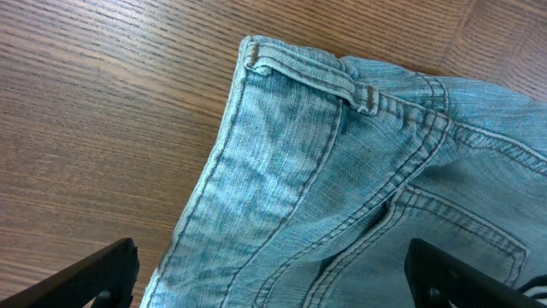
Query: I need the distance between the fingertips and the denim garment at column 374, row 154. Measure in cm.
Result: 6.6cm
